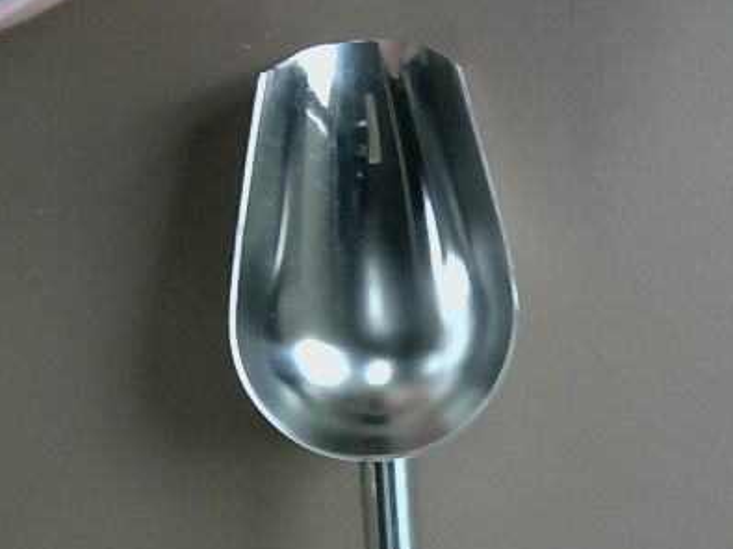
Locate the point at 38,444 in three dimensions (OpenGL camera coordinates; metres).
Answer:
(-0.131, -0.068, -0.355)

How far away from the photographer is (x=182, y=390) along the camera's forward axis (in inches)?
13.78

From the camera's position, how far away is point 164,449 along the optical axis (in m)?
0.352

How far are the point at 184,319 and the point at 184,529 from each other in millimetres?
87

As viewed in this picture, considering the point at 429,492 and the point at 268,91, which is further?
the point at 429,492

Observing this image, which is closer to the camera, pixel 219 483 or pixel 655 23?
pixel 655 23

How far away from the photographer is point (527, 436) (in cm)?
33.6

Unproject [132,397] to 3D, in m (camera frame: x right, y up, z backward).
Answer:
(-0.094, -0.050, -0.356)

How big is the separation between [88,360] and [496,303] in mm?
163

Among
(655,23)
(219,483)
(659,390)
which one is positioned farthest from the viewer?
(219,483)

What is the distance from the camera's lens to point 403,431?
1.029 ft

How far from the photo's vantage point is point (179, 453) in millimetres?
352

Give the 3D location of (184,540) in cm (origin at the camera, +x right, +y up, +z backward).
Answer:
(-7.5, -11.0, -36.0)

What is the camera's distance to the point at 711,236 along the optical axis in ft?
1.035

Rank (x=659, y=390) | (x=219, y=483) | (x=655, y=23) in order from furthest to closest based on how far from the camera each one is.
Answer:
(x=219, y=483)
(x=659, y=390)
(x=655, y=23)

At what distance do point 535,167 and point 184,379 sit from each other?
16.1 cm

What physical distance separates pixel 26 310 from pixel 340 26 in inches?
6.46

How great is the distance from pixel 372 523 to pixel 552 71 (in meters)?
0.182

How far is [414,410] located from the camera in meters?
0.315

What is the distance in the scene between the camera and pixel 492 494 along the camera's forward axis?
13.42 inches

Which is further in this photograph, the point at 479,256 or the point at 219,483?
the point at 219,483

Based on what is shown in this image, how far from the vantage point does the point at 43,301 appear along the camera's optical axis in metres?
0.344

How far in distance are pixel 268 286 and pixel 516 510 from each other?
13.4 cm
